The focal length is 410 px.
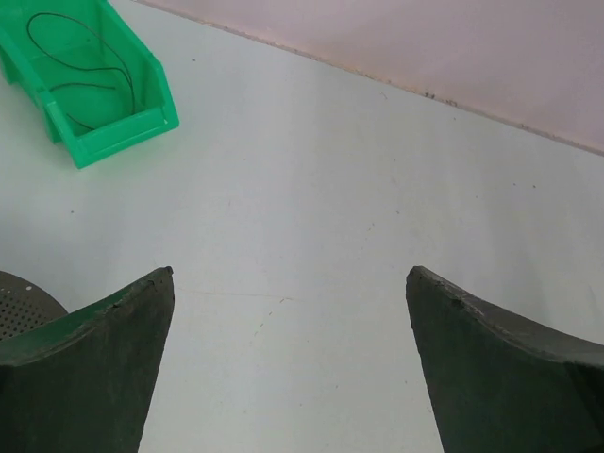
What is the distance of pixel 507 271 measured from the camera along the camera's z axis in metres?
0.574

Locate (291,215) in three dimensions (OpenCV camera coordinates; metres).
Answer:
(-0.013, -0.013, 0.488)

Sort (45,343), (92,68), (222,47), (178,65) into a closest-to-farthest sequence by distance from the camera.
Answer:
(45,343) → (92,68) → (178,65) → (222,47)

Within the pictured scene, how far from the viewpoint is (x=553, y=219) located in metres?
0.664

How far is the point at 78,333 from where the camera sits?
8.5 centimetres

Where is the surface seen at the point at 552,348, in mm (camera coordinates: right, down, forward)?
(47, 23, 76)

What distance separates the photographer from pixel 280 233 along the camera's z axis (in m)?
0.472

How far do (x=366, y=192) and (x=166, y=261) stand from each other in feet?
0.904

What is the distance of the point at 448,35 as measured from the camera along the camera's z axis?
0.621 meters

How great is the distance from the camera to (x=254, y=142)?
0.520 m

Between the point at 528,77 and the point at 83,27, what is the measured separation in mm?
676

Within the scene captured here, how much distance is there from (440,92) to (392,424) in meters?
0.553

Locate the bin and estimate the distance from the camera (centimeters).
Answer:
(118,137), 41.3 centimeters

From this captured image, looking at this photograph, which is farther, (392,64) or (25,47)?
(392,64)

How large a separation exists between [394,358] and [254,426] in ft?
0.564

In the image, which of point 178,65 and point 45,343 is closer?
point 45,343

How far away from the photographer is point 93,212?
1.327 ft

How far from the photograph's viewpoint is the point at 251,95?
555 millimetres
